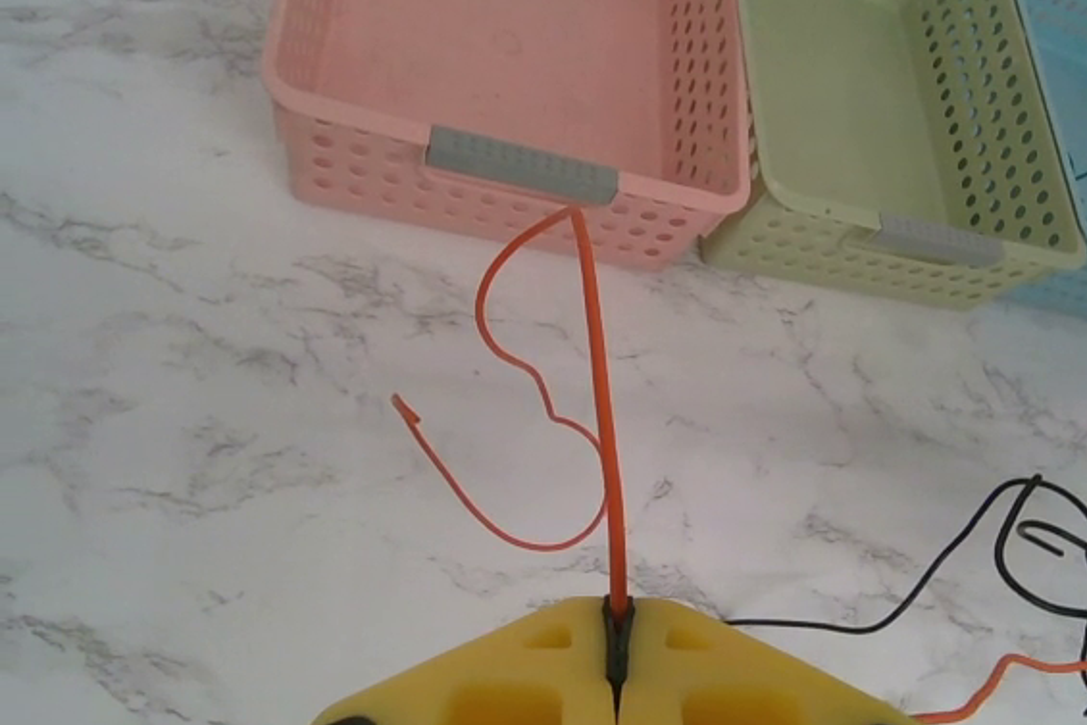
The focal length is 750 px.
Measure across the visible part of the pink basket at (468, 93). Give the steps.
Physical span: about 20.9 cm
Edge pixels: (276, 109), (745, 109)
Span in the image = 745 - 276 = 469 px
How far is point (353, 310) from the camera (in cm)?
34.8
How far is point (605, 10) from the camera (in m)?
0.465
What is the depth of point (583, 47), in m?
0.448
